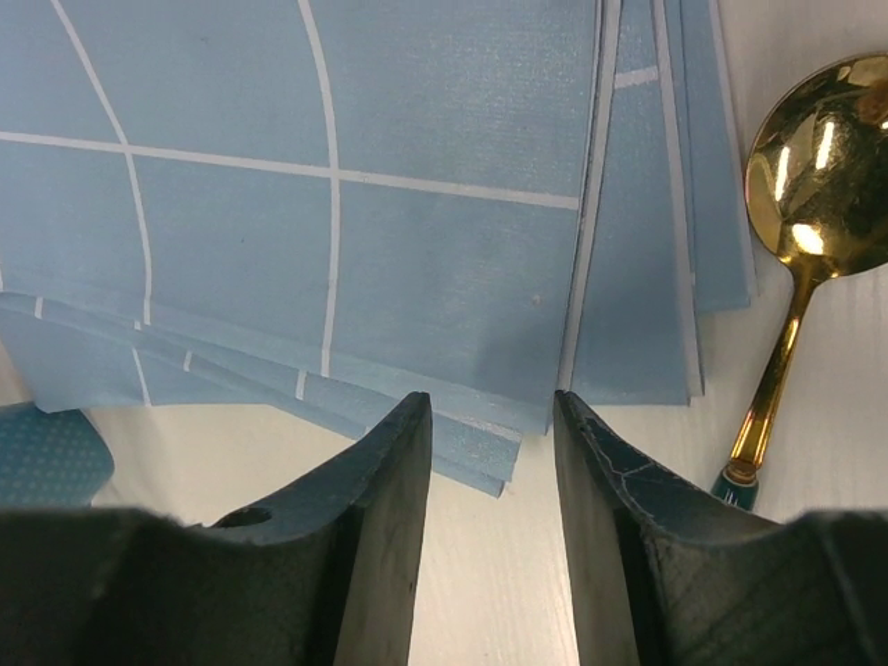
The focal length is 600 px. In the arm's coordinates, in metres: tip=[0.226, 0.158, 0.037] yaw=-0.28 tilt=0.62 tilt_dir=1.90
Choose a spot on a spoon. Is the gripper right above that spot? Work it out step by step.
Spoon: at (869, 138)
Where the gripper would land: (522, 365)
Gap right in the picture ~ 0.072 m
Gap up in the picture ~ 0.064 m
Picture right, in the arm's axes = (cos(yaw), sin(yaw)) = (cos(-0.28), sin(-0.28)) = (0.961, -0.276)
Picture up, in the arm's axes = (-sin(yaw), cos(yaw)) = (0.276, 0.961)
Move = gap right * picture right + gap up * picture up = 0.072 * (0.961, -0.276) + 0.064 * (0.276, 0.961) = (0.087, 0.042) m
Goal = tip + move = (0.226, 0.158) + (0.087, 0.042) = (0.313, 0.200) m
Distance to move = sqrt(0.087**2 + 0.042**2) = 0.097 m
Lined up (within 0.02 m)? 0.097 >= 0.02, so no
